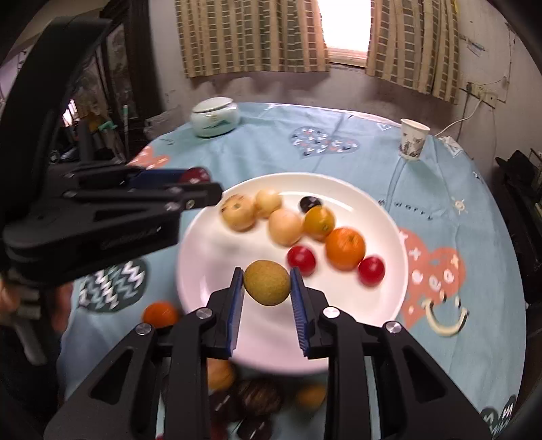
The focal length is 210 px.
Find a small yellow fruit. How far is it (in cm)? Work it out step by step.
Location: (285, 225)
Endpoints: (268, 220), (301, 234)
Apparent span = √((301 − 268)² + (234 − 220)²) = 36 px
True span ≈ 4.2 cm
Depth = focal length × true span / apparent span = 210 × 4.2 / 36 = 24.5 cm
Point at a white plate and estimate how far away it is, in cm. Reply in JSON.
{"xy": [211, 251], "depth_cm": 25.0}
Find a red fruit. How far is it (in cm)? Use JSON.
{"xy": [371, 269], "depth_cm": 18.8}
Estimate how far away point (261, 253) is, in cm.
24.6
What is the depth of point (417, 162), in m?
0.36
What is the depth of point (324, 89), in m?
0.91
